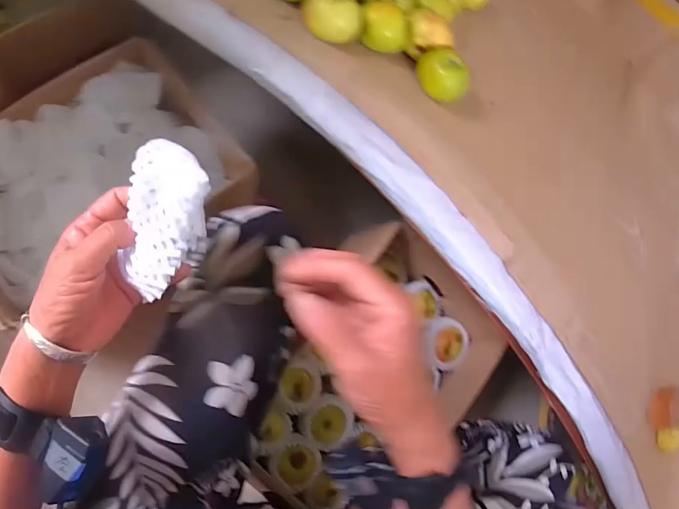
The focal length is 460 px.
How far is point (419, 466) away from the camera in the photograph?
267mm

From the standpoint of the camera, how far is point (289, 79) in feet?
1.500

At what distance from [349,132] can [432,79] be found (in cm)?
13.3

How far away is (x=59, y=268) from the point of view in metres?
0.228

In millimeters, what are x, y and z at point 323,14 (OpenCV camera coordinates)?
(1, -254, 442)

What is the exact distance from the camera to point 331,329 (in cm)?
25.0

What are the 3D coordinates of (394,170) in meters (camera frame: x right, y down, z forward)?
(0.062, -0.087, 0.480)

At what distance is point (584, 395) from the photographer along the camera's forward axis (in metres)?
0.516

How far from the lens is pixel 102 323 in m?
0.262

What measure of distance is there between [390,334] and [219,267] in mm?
151

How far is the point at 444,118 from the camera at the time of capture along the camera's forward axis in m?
0.511

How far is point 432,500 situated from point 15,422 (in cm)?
27.9

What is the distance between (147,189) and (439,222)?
335 mm

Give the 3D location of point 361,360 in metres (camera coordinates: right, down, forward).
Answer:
(0.014, 0.057, 0.248)

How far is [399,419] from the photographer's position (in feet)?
0.822

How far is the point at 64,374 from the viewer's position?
0.240m
